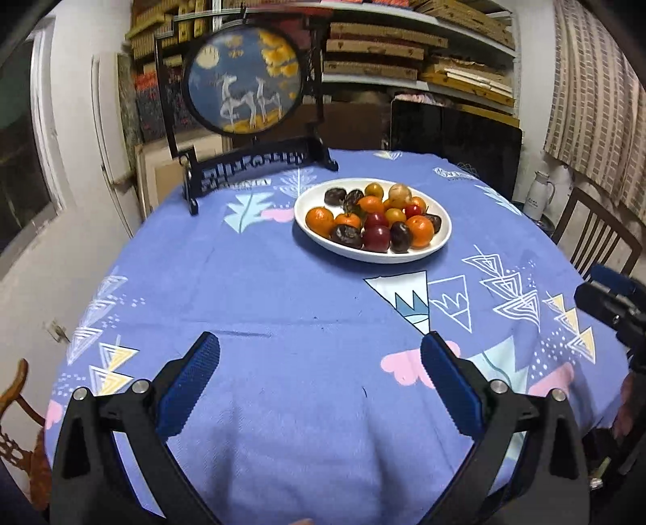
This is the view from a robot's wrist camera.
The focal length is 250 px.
For horizontal centring in the photo, must the black stand located at x=202, y=175 travel left or right?
Answer: right
Compared with 10 centimeters, is the orange fruit located at x=319, y=219 wider?
Answer: no
Which horizontal direction does the black stand located at x=202, y=175 take toward the orange fruit located at x=319, y=219 in this image, right or left?
Answer: right
To end up at the black stand located at x=202, y=175, should the red fruit located at x=378, y=236 be nudged left or right?
Answer: left
Hey, how would you shift the red fruit located at x=378, y=236 so it ends up where the white oval plate located at x=310, y=197 is? Use the camera's left/right, up/down and forward/back.
Answer: left 9.3 centimeters, then up 8.4 centimeters, then forward 11.9 centimeters
From the camera's point of view, does the orange fruit located at x=319, y=219 need to move closer or farther to get to the black stand located at x=202, y=175?
Answer: farther
